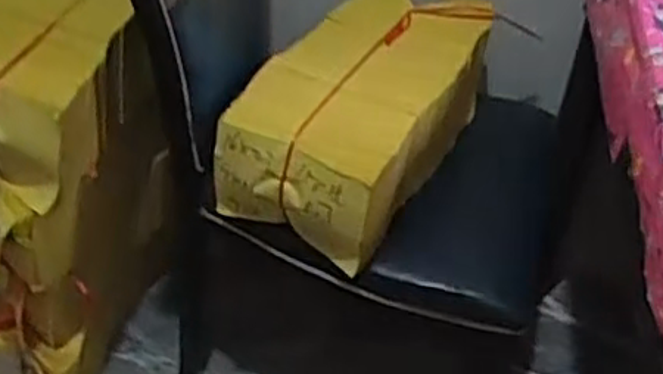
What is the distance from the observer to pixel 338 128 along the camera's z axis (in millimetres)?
1249

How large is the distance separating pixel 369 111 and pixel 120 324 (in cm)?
67.7

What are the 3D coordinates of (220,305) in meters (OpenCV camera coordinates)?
(-0.203, 0.217, 1.616)

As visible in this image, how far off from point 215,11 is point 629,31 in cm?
58.9

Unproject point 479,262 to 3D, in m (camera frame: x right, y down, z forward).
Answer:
(0.280, 0.144, 1.694)

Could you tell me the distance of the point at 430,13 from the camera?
1358 mm

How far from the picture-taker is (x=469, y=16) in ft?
4.560

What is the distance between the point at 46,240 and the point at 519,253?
2.862 feet

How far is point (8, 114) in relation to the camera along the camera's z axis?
1.172m

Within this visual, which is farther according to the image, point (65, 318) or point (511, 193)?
point (511, 193)

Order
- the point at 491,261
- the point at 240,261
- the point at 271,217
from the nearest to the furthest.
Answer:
1. the point at 271,217
2. the point at 240,261
3. the point at 491,261

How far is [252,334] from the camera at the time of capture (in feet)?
5.396

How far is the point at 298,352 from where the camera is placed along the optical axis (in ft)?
5.487

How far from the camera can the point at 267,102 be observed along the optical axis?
125.2 centimetres

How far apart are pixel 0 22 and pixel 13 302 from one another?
1.401 ft

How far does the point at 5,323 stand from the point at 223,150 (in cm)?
49.5

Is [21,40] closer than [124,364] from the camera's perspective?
Yes

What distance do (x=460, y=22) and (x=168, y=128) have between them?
1.535 ft

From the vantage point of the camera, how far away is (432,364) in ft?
5.475

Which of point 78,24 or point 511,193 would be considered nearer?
point 78,24

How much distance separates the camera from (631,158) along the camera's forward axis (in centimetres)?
94.4

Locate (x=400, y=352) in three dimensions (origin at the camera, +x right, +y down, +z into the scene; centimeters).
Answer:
(12.8, 31.0, 166.9)

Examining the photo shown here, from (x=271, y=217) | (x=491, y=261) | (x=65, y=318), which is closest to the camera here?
(x=271, y=217)
